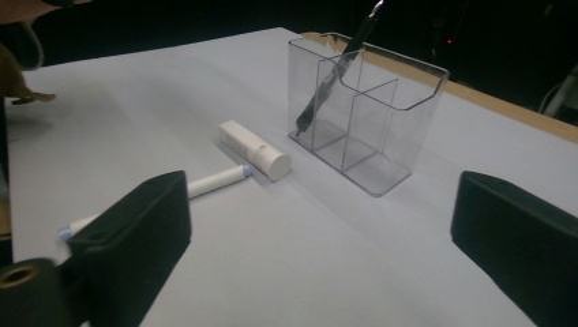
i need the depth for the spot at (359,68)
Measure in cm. 27.8 cm
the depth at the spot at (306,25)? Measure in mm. 1346 mm
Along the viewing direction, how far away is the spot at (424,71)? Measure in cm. 24.0 cm
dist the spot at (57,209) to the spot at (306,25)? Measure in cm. 132.0 cm
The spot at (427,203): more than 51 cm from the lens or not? no
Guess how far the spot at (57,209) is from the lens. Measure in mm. 236 mm
